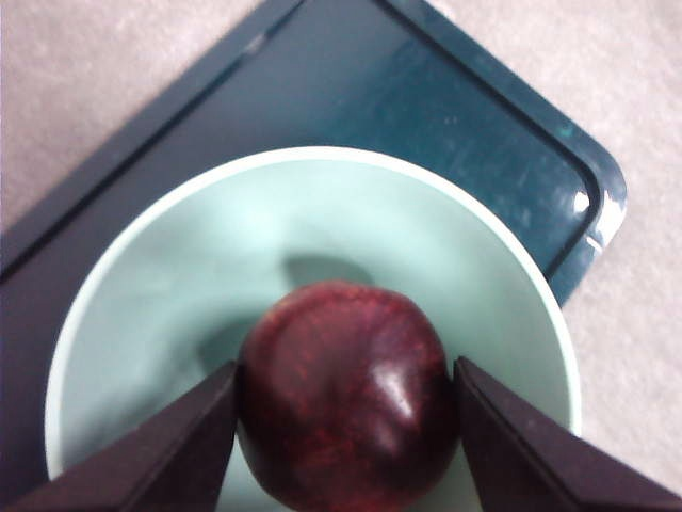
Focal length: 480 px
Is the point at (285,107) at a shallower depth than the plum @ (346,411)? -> No.
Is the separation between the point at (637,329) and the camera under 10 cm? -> No.
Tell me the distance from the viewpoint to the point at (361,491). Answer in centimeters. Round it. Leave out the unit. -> 10
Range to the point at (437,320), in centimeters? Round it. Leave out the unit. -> 15
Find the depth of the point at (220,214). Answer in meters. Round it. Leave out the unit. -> 0.13
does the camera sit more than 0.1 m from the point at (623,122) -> Yes.
